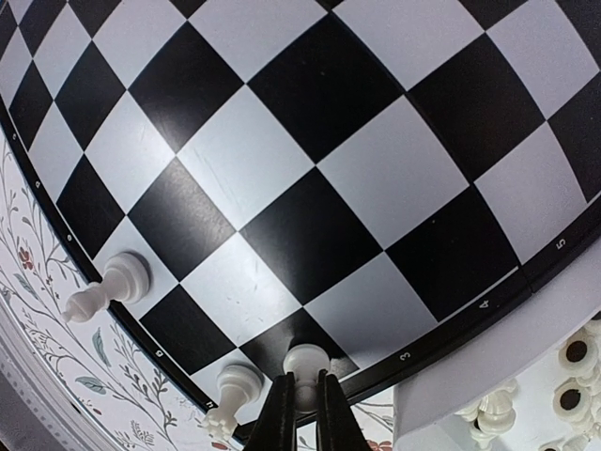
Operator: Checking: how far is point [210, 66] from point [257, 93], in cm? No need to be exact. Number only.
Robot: 2
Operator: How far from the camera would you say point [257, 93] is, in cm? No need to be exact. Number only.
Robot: 9
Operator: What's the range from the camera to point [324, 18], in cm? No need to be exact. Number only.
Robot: 8
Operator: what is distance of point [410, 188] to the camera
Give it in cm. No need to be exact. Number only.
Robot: 9
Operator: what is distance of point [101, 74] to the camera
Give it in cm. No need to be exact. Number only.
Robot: 9
